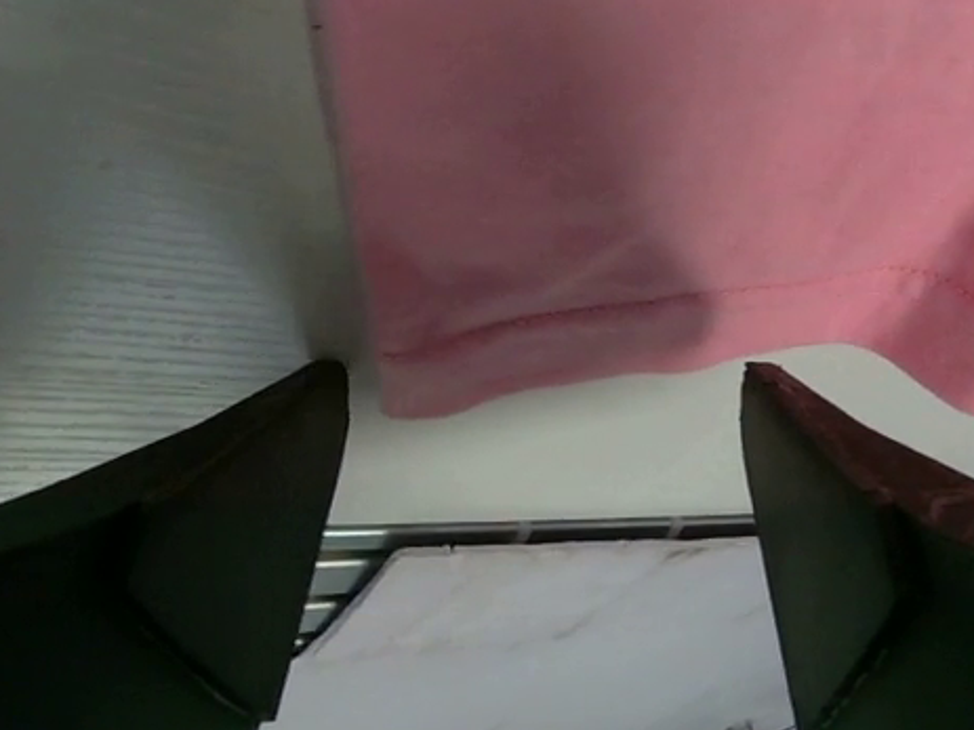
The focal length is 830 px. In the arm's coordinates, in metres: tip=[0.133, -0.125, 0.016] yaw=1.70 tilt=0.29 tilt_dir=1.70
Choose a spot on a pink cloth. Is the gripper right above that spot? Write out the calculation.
Pink cloth: pixel (722, 66)
Going straight down, the gripper lands at: (530, 350)
Gap right in the image ≈ 0.030 m
Gap up in the image ≈ 0.057 m
Image right, in the arm's axes = (cos(yaw), sin(yaw)) = (cos(1.70), sin(1.70)) = (-0.129, 0.992)
Image up, in the arm's axes = (-sin(yaw), cos(yaw)) = (-0.992, -0.129)
Move = gap right · image right + gap up · image up = 0.030 · (-0.129, 0.992) + 0.057 · (-0.992, -0.129) = (-0.060, 0.022) m
Target = tip + move = (0.133, -0.125) + (-0.060, 0.022) = (0.073, -0.103) m
Distance to move = √((-0.060)² + 0.022²) = 0.064 m
Lined up (within 0.02 m)? 0.064 ≥ 0.02, so no
